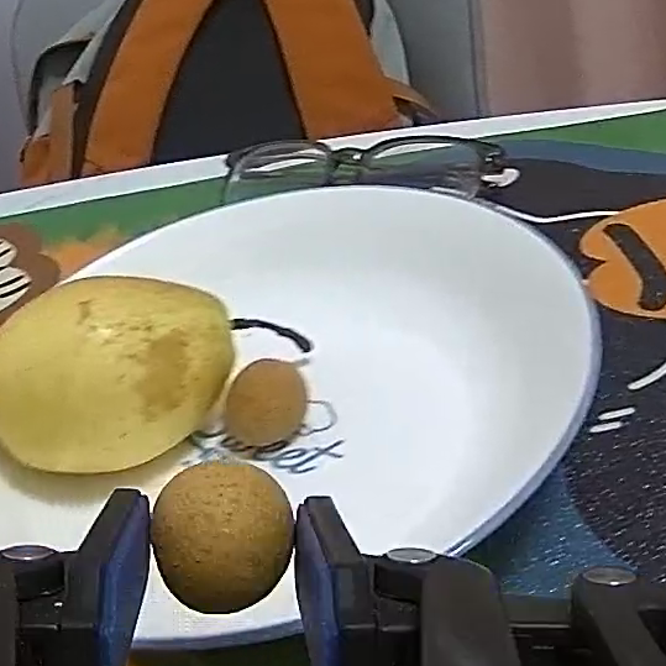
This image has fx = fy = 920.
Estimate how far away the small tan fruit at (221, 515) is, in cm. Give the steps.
Physical size ≈ 2.3 cm
Edges: (221, 460), (221, 613)
Size in pixels = 613 - 460 = 153 px
Depth = focal length * physical size / size in pixels = 920 * 2.3 / 153 = 13.8 cm
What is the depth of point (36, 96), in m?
0.869
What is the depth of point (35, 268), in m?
0.463
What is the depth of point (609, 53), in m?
1.431
